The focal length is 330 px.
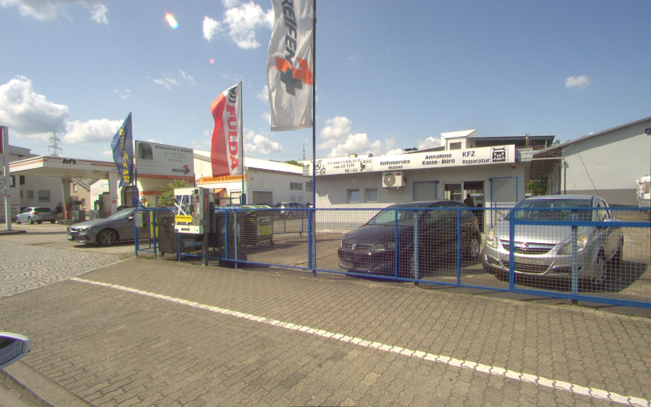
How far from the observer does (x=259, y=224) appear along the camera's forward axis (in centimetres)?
1130

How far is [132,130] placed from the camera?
17.2 metres

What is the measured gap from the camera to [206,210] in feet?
25.3

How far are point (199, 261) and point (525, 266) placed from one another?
24.8 ft

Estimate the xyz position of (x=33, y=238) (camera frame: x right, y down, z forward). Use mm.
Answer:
(-13427, 1292, 15287)

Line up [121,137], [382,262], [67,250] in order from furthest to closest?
1. [121,137]
2. [67,250]
3. [382,262]

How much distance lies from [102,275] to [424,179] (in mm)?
11976

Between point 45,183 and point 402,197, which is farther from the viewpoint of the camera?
point 45,183

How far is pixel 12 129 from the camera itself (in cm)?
2028

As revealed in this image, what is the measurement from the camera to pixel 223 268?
24.1ft

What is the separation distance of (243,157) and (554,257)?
1085 cm

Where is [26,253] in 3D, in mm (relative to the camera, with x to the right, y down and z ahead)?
(-9419, 1311, 10486)

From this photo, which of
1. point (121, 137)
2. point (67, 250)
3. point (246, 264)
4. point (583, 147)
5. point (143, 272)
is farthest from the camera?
point (583, 147)

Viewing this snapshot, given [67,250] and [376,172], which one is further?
[376,172]

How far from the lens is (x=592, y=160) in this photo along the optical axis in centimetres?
2673

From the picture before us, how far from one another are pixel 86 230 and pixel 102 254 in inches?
112

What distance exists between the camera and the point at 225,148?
1268cm

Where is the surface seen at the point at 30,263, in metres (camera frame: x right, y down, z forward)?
(-7.57, 1.32, 8.54)

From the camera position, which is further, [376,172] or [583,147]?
[583,147]

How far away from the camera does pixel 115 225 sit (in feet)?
40.8

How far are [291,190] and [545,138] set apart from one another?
56.7 metres

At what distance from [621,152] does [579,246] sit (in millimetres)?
29591

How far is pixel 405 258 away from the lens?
570 cm
